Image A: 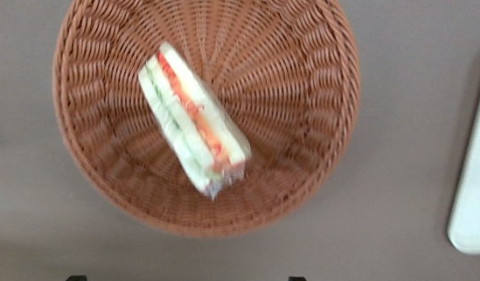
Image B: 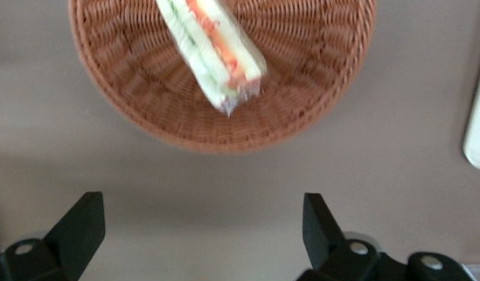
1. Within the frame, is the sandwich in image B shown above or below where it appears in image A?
Above.
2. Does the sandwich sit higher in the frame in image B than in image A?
Yes.
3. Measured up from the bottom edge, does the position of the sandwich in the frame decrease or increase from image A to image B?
Increase.
